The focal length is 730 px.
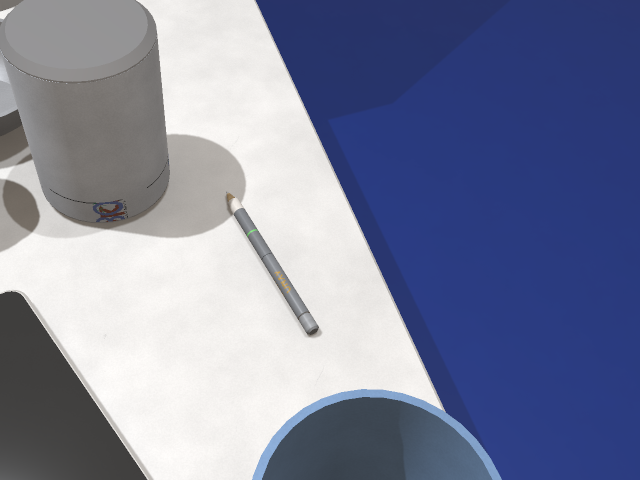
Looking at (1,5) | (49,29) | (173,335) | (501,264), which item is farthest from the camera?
(501,264)

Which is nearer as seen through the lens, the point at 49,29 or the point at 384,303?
the point at 49,29

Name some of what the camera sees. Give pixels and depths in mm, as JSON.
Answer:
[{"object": "pen", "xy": [272, 266], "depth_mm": 403}]

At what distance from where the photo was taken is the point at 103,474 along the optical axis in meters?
0.324

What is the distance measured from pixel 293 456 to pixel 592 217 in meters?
1.192

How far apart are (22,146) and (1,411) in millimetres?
180

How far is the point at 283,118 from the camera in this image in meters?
0.487

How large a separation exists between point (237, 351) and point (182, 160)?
0.455 feet

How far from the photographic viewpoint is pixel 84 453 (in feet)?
1.078

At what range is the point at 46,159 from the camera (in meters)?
0.381

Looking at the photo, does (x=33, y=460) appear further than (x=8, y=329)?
No

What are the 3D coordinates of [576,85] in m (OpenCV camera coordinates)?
(0.546, -0.329, 1.562)

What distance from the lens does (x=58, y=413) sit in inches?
13.34

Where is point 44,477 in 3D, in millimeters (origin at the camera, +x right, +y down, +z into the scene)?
(-120, 104, 320)

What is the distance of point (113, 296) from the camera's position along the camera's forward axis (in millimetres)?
390

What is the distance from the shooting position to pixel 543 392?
43.34 inches

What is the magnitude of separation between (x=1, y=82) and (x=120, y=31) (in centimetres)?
16.5

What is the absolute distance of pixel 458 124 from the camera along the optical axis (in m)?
1.450
